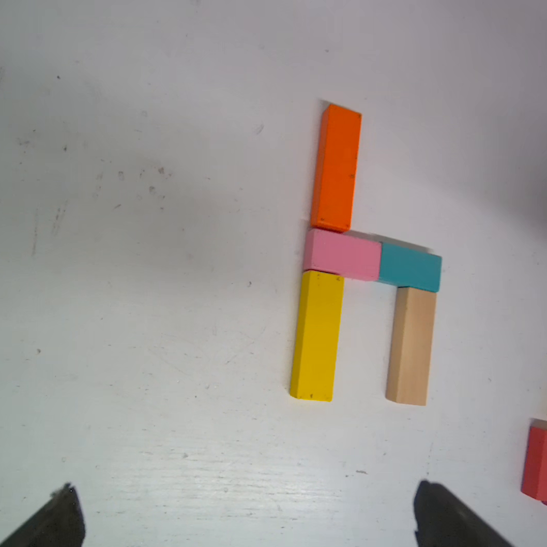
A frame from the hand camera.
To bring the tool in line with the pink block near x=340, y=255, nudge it right.
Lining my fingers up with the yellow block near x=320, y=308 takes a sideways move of 0.048 m right.
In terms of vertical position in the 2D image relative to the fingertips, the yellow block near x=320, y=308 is further up.
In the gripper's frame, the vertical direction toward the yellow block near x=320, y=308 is down.
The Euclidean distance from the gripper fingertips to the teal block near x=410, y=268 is 0.236 m.
